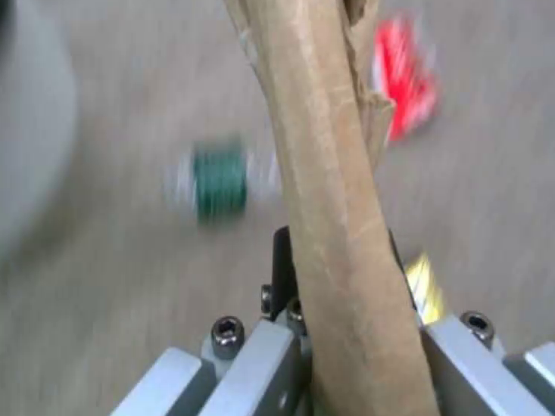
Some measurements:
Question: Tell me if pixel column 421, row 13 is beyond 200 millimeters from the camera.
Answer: Yes.

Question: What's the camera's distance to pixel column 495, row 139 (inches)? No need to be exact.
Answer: It's roughly 20 inches from the lens.

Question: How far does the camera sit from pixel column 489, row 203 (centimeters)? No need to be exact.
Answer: The camera is 45 centimeters from pixel column 489, row 203.

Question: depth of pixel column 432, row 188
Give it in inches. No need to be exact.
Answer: Looks like 18 inches.

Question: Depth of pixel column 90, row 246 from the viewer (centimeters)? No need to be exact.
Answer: Maybe 41 centimeters.

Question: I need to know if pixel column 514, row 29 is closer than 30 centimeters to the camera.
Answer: No.

